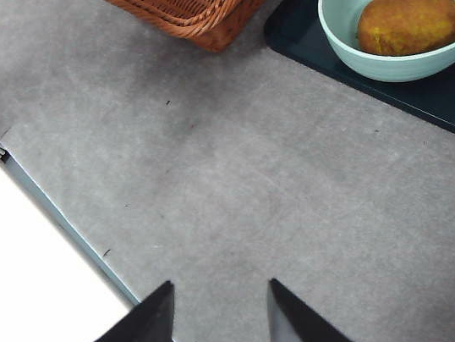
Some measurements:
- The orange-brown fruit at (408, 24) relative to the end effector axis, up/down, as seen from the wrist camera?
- up: 9.0 cm
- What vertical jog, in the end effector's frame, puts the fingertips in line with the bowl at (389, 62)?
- up: 6.6 cm
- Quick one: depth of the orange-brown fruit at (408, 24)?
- 26.9 cm
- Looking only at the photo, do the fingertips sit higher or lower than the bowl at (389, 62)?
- lower
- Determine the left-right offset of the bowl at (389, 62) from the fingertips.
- right: 11.1 cm
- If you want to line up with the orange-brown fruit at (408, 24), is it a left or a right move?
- right
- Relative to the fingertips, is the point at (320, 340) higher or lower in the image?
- lower
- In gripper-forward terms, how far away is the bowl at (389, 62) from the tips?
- 16.2 cm
